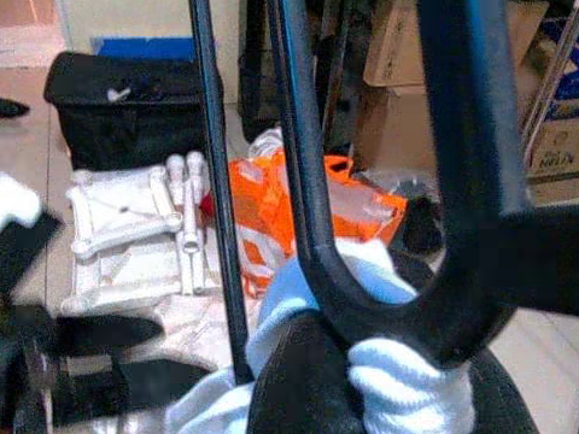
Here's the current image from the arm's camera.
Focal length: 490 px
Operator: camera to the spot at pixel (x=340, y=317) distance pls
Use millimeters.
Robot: Estimated at 69mm.
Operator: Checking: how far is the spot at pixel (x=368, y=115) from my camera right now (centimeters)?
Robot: The depth is 123.9cm.
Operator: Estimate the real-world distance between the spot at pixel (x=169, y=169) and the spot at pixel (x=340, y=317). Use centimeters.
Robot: Looks like 136.1cm.
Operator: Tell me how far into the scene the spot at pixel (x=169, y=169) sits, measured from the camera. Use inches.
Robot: It's about 54.3in away.
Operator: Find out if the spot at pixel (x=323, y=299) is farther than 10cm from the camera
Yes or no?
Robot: No
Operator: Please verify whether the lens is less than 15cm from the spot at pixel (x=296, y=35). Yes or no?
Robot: Yes
